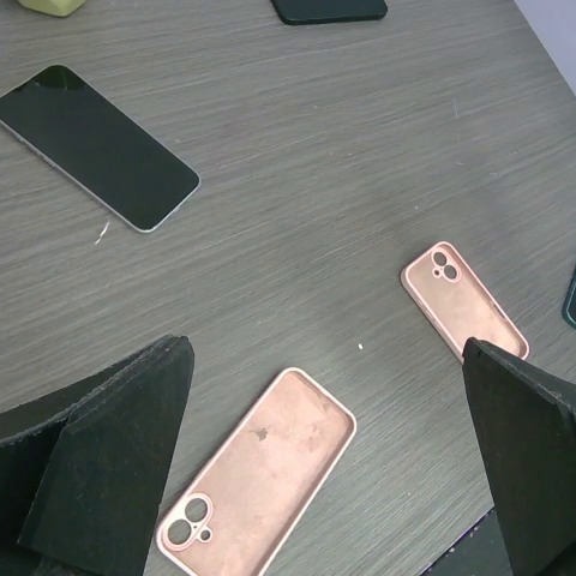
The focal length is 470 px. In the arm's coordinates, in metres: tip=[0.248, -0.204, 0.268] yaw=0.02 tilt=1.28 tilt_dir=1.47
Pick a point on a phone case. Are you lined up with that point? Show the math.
Phone case: pixel (235, 515)
Spot straight below the gripper: (215, 425)
Error right in the image ≈ 0.021 m
Error up in the image ≈ -0.065 m
Image right, in the arm's axes = (cos(yaw), sin(yaw)) = (cos(0.02), sin(0.02)) = (1.000, 0.020)
Image up, in the arm's axes = (-sin(yaw), cos(yaw)) = (-0.020, 1.000)
Move = error right × image right + error up × image up = 0.021 × (1.000, 0.020) + (-0.065) × (-0.020, 1.000) = (0.022, -0.065) m
Target = tip + move = (0.248, -0.204) + (0.022, -0.065) = (0.270, -0.269) m
Distance to move = √(0.022² + (-0.065)²) = 0.069 m
Lined up (within 0.02 m)? 0.069 ≥ 0.02, so no
